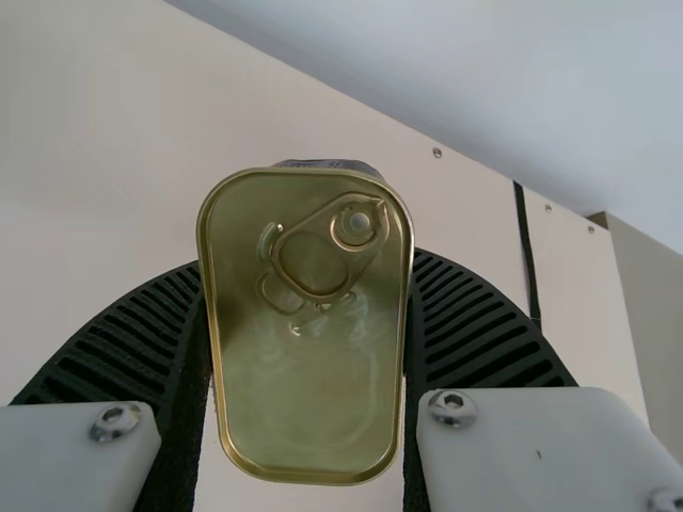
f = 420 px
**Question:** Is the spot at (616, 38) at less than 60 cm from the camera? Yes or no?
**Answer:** yes

